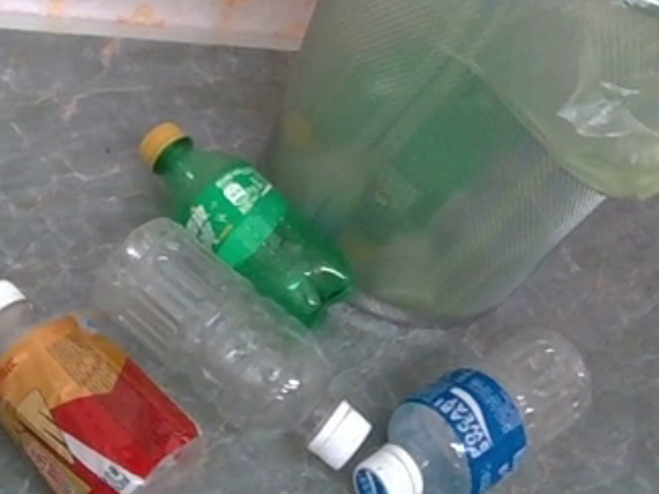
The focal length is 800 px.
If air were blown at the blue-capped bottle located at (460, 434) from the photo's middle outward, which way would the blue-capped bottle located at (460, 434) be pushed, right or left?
Right
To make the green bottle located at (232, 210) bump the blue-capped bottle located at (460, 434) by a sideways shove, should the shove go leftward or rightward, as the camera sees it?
Rightward
